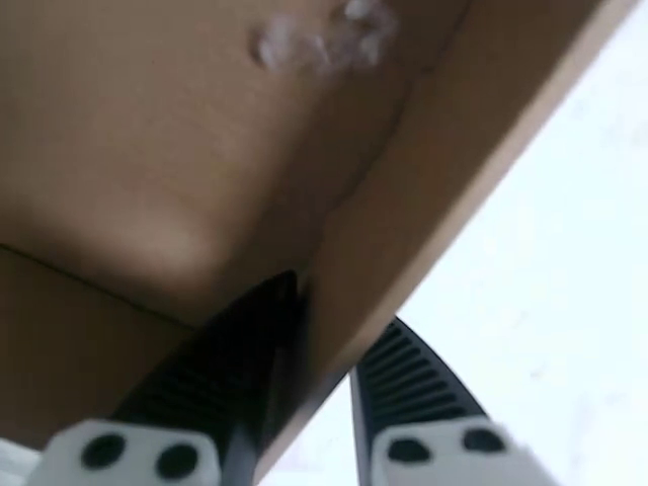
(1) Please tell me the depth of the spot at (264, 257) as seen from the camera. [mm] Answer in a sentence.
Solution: From where the picture was taken, the spot at (264, 257) is about 134 mm away.
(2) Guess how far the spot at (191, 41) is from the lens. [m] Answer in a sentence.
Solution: The distance from the camera to the spot at (191, 41) is 0.109 m.
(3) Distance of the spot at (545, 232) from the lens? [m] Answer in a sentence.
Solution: Looking through the camera, the spot at (545, 232) is about 0.128 m away.
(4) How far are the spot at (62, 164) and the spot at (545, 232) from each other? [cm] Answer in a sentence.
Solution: The distance separating the spot at (62, 164) and the spot at (545, 232) is roughly 13.3 cm.
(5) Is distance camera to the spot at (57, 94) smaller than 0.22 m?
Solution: yes
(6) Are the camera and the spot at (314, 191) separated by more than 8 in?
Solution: no
